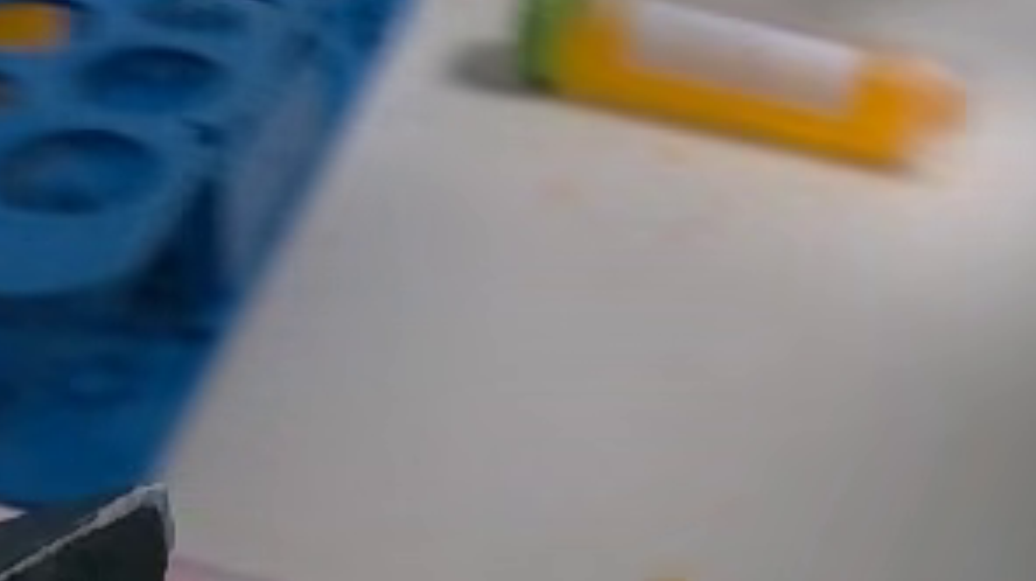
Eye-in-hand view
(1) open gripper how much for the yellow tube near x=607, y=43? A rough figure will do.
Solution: 3 centimetres
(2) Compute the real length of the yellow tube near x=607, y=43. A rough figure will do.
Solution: 10 centimetres
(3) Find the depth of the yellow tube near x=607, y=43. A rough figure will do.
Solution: 35 centimetres
